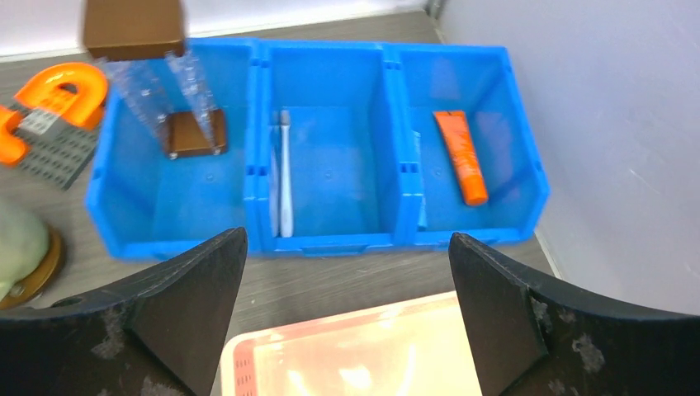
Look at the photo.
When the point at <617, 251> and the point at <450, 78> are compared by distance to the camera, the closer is the point at <617, 251>.
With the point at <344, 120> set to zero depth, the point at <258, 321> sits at -11.3 cm.
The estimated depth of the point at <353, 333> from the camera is 40.1 cm.
